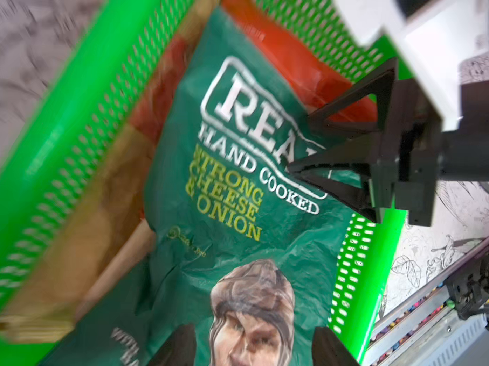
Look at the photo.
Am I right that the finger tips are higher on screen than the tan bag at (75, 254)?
No.
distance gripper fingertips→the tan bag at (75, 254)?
I estimate 14.4 cm.
